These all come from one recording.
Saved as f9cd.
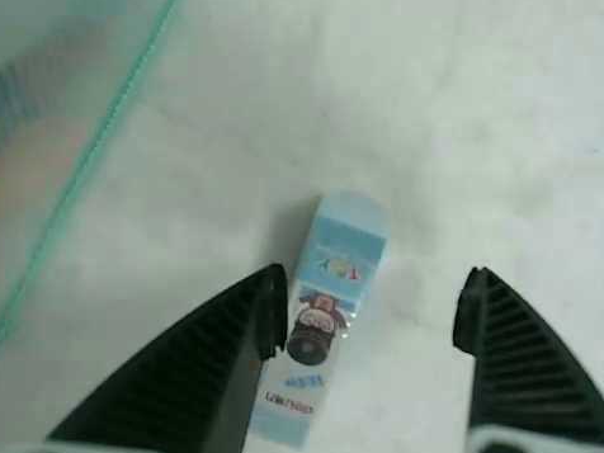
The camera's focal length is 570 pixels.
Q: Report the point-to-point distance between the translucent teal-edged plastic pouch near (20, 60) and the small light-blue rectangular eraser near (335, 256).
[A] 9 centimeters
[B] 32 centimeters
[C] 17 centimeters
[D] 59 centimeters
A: A
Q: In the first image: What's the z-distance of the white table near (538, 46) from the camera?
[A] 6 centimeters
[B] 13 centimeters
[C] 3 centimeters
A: B
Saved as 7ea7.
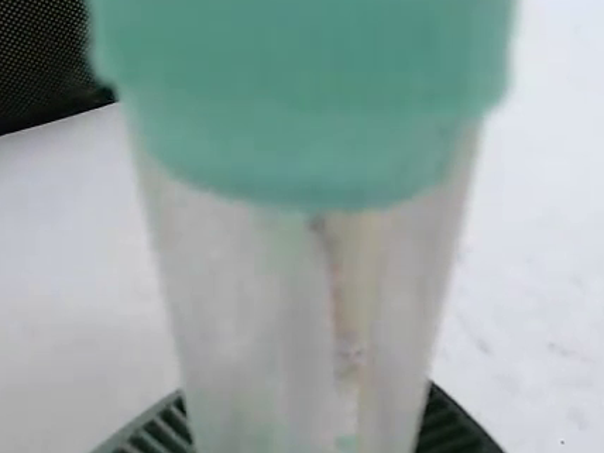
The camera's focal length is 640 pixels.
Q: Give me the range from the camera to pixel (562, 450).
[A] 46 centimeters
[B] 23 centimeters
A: B
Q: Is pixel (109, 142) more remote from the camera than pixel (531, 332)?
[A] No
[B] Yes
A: B
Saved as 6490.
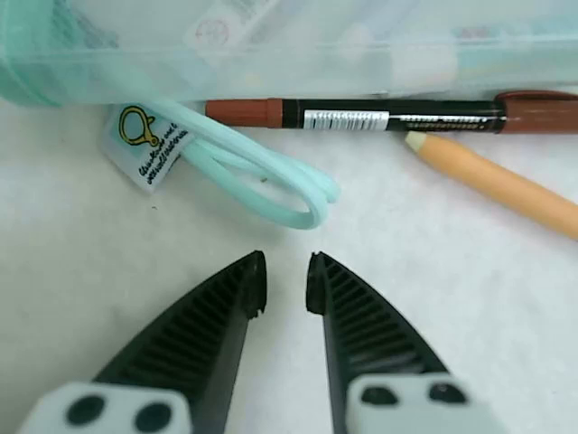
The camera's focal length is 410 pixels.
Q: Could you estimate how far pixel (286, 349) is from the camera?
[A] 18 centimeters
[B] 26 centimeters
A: A
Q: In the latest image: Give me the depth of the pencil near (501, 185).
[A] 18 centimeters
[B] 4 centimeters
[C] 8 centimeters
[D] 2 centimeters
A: A
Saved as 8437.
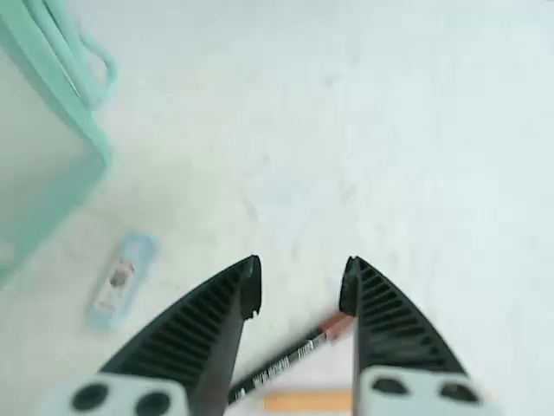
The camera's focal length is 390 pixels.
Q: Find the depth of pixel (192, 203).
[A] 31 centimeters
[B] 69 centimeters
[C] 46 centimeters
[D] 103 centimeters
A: A
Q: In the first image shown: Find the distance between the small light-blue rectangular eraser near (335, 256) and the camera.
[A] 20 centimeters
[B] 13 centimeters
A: B
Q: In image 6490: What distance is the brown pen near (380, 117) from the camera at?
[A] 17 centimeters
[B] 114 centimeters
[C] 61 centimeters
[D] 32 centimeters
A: A
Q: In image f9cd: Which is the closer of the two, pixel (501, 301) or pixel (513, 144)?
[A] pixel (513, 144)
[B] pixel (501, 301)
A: B
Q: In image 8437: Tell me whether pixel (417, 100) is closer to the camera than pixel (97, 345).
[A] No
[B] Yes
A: A
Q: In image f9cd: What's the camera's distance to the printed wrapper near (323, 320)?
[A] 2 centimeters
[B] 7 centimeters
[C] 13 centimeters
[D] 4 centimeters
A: C
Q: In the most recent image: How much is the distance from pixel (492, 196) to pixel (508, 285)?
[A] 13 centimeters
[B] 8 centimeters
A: B
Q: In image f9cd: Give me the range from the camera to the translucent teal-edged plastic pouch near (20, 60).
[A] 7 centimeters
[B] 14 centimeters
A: B
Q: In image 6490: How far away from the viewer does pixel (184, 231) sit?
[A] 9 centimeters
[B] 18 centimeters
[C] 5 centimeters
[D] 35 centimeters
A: B
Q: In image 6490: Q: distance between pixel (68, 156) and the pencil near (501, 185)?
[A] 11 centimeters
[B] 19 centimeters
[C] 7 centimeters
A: B
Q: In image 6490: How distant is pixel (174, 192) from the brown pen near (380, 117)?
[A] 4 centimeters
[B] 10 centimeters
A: B
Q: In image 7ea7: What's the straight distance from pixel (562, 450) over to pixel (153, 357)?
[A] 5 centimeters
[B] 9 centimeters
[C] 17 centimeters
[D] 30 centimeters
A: C
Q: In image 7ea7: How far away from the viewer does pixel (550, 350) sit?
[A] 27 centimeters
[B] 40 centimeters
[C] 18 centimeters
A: A
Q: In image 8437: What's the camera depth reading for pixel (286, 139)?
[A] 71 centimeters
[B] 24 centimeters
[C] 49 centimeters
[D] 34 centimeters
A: D
